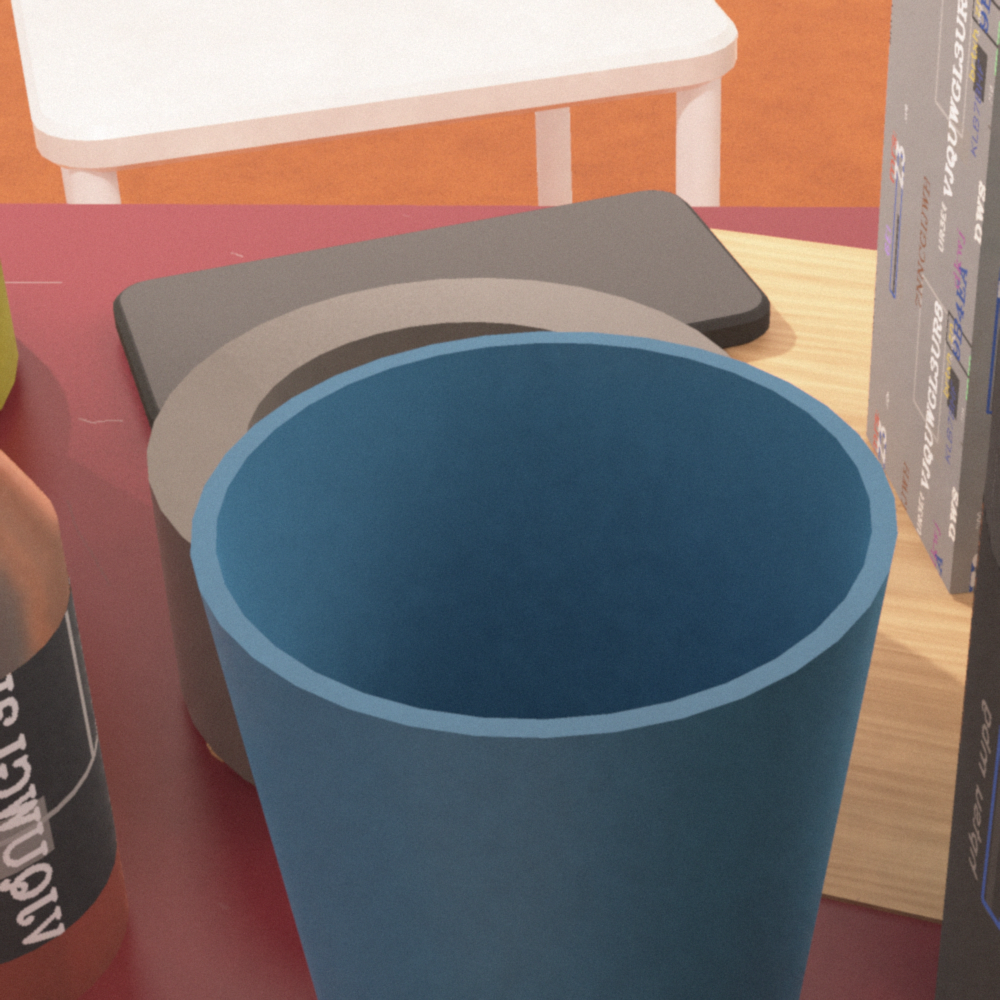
greater camera distance (point (x=79, y=938), point (x=524, y=328)):
Point (x=524, y=328)
point (x=408, y=950) ↔ point (x=660, y=902) distance:
31 mm
point (x=378, y=767) distance from point (x=660, y=575):
81 mm
point (x=597, y=795)–point (x=524, y=328) distance:
205 mm
